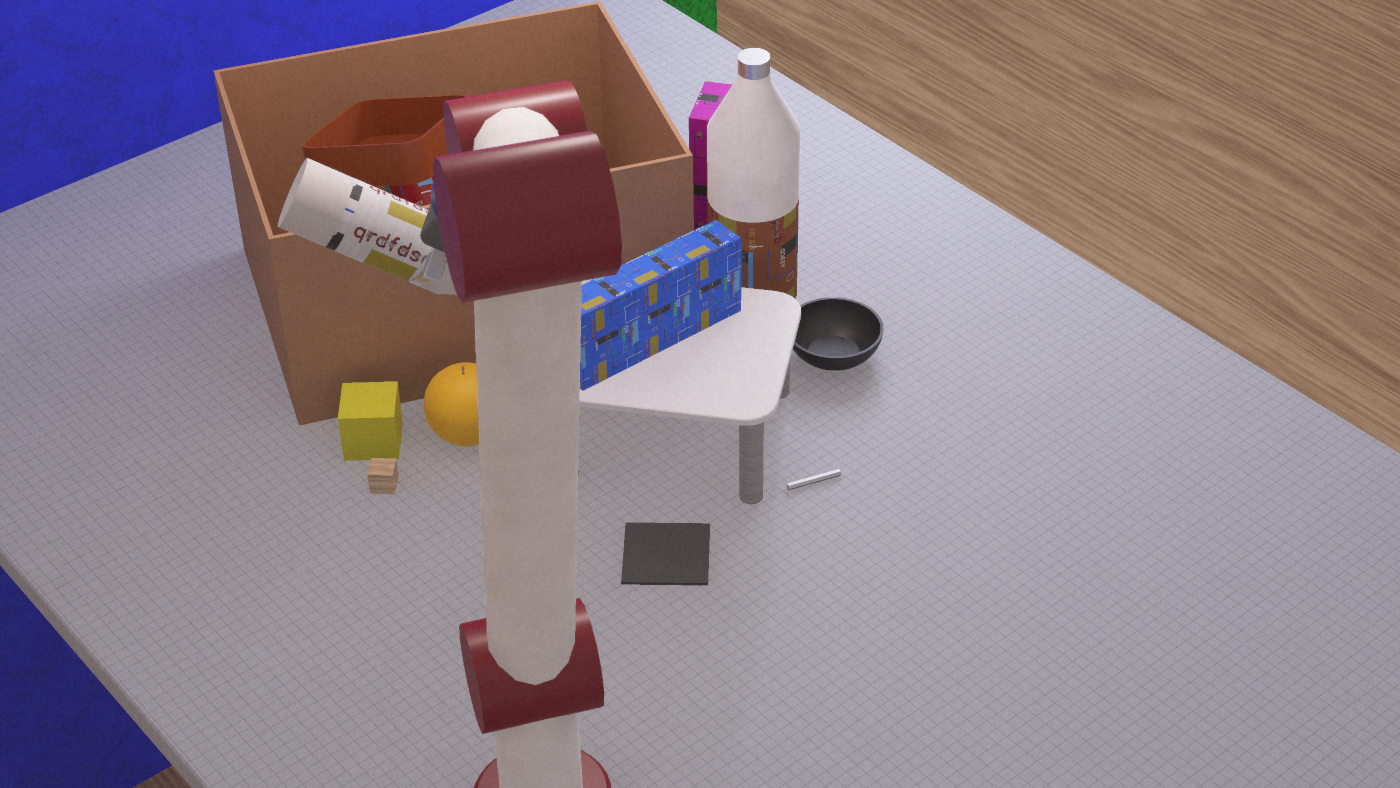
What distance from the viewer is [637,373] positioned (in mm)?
2081

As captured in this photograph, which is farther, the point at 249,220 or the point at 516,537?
the point at 249,220

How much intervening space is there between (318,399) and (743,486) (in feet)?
1.378

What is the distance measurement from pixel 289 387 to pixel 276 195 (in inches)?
10.51

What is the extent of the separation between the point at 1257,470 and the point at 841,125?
68.6 cm

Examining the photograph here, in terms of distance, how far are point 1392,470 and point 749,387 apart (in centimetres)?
60.7

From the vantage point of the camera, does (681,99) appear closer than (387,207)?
No

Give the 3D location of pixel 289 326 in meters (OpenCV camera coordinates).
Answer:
(-0.379, -0.062, 2.121)

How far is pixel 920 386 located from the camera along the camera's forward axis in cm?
223.2

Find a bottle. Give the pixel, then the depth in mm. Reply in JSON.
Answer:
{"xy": [757, 175], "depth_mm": 2143}

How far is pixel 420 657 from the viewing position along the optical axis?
196.2 cm

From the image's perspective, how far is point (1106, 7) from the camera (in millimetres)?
4576

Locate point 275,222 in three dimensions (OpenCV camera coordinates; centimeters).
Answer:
(-44.4, -17.9, 240.1)

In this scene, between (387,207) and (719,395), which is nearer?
(387,207)

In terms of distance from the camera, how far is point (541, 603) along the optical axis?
5.200ft

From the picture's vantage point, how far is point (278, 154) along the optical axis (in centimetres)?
235.1

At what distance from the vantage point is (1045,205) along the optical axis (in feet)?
13.317

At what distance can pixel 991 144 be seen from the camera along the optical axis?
4208mm

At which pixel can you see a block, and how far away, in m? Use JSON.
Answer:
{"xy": [370, 420], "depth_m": 2.126}
